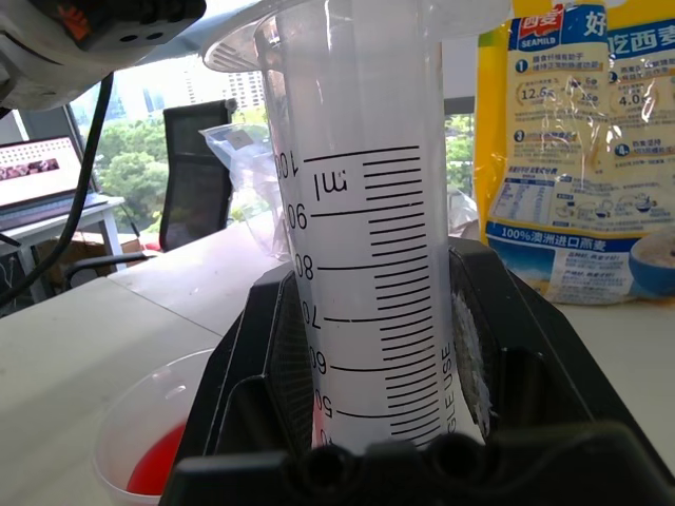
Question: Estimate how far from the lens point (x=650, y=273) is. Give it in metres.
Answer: Around 0.337 m.

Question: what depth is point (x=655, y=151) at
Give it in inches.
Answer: Roughly 11.6 in from the viewpoint.

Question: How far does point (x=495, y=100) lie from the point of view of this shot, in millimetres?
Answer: Approximately 338 mm.

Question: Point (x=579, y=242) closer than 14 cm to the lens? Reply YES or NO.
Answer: NO.

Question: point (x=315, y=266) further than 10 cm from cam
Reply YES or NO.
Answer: NO.

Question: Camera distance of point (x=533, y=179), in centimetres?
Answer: The camera is 33.4 cm from point (x=533, y=179).

